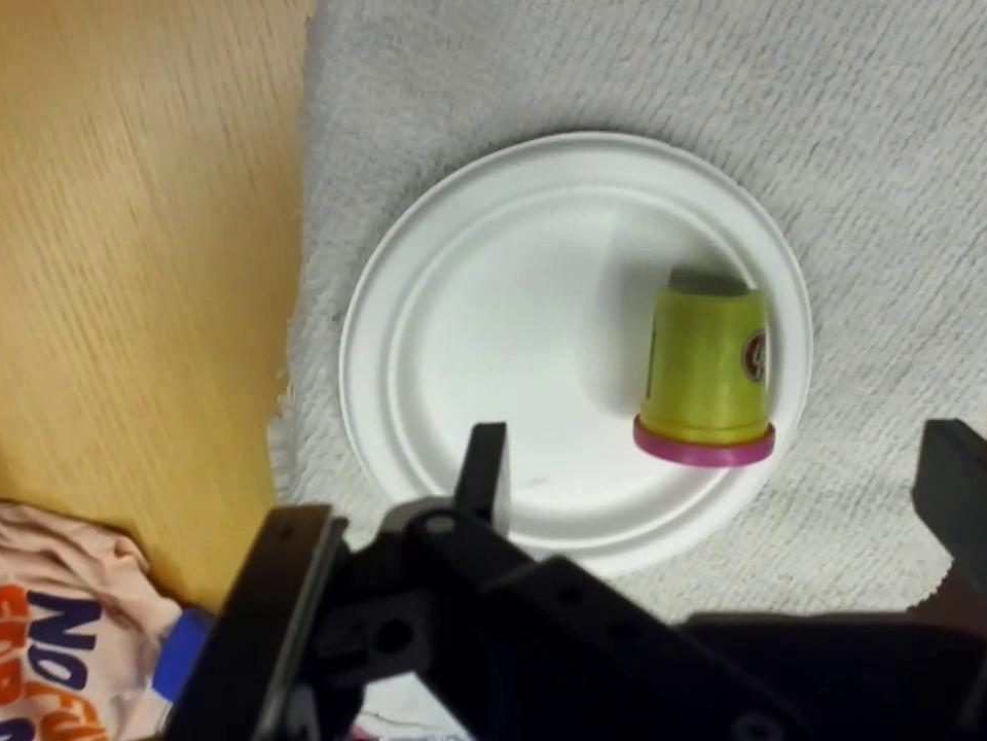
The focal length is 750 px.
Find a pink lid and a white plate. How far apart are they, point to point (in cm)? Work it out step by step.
Pink lid: at (708, 456), depth ≈ 25.1 cm
White plate: at (498, 320), depth ≈ 27.4 cm
Gap across the image ≈ 8.7 cm
Depth gap = 27.4 - 25.1 = 2.3 cm
Total distance = √(gap across the image² + depth gap²) = √(8.7² + 2.3²) = 9.0 cm
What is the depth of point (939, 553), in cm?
32.0
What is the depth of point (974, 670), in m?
0.08
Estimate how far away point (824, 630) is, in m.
0.10
